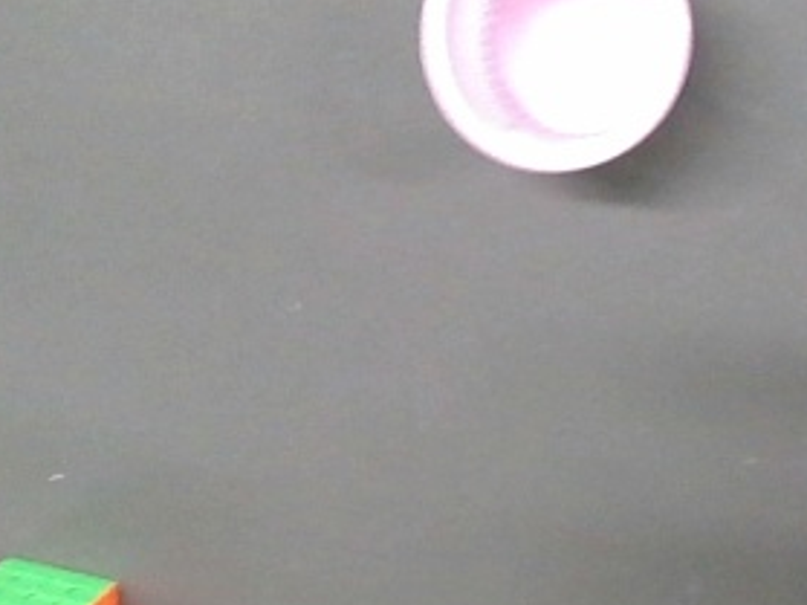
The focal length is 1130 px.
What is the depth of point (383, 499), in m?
0.55
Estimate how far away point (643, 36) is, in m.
0.47
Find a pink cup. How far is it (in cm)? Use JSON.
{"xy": [556, 4], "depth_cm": 46.4}
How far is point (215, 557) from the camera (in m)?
0.56
